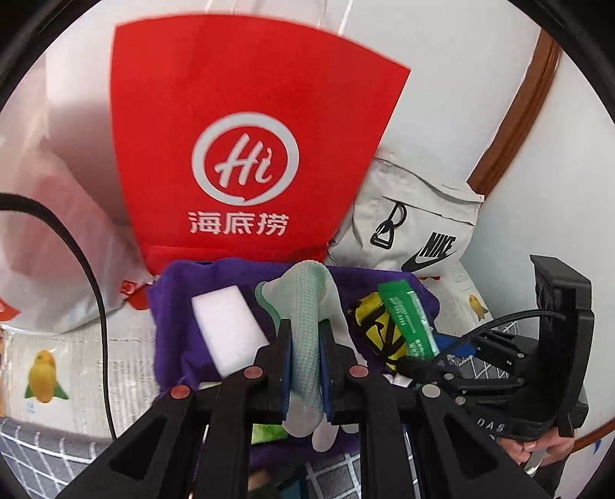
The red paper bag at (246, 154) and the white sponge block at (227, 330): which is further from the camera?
the white sponge block

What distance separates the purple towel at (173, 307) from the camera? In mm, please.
204 mm

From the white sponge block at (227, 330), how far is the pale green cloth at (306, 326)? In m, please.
0.123 m

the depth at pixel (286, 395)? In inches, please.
3.0 in

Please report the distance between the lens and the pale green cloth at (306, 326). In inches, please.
4.0 in

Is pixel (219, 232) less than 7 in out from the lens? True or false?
false

